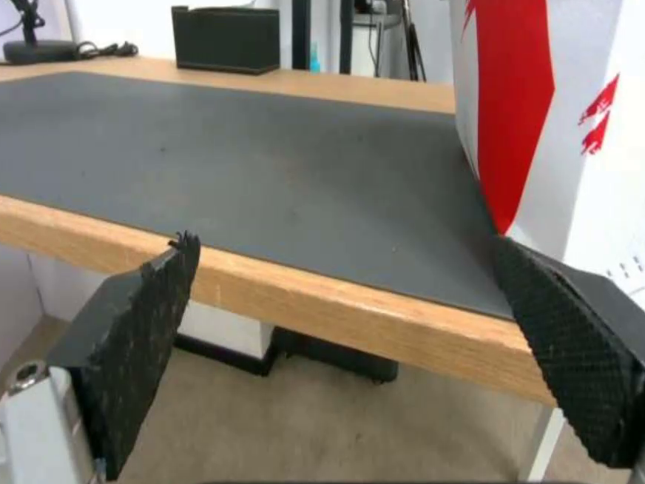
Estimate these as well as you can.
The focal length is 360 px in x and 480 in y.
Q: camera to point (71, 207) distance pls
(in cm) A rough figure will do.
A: I'd say 30 centimetres.
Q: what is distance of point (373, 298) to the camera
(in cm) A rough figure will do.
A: 23 centimetres or so.
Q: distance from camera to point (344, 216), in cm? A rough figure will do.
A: The depth is 29 centimetres.
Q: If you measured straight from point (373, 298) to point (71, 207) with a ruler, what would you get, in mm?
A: Best guess: 255 millimetres.
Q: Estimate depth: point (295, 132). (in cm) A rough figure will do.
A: It's roughly 44 centimetres from the lens.
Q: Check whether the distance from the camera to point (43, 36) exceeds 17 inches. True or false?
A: True
